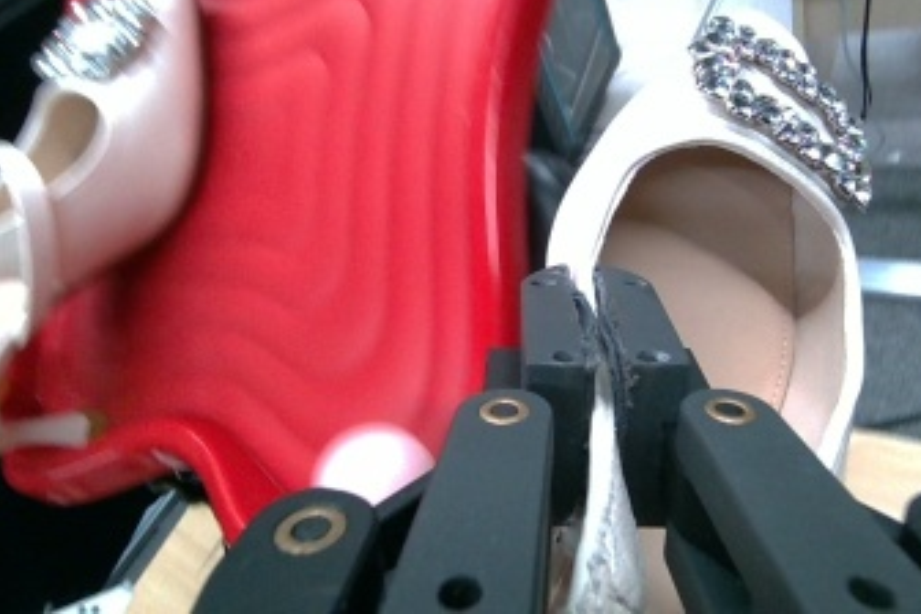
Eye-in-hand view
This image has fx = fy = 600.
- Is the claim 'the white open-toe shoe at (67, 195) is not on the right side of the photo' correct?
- Yes
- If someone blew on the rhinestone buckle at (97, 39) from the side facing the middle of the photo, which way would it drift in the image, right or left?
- Left
